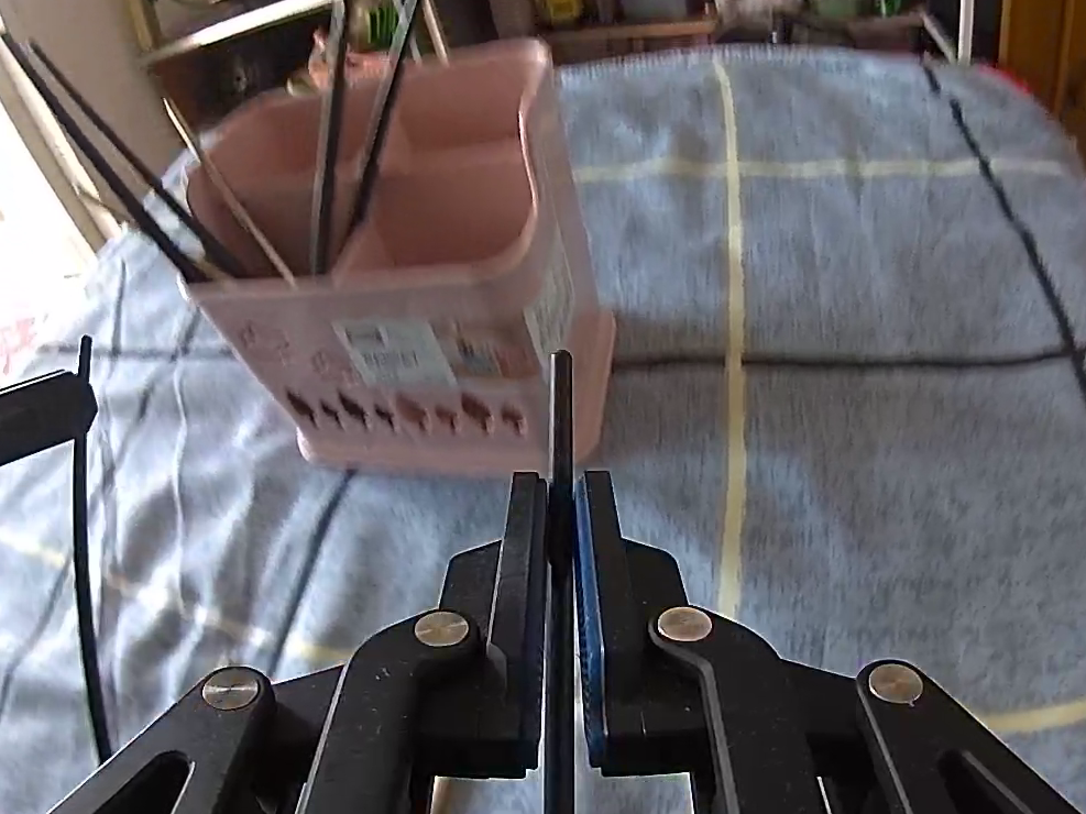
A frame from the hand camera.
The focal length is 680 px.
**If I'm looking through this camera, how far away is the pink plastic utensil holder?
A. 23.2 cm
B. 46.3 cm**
A

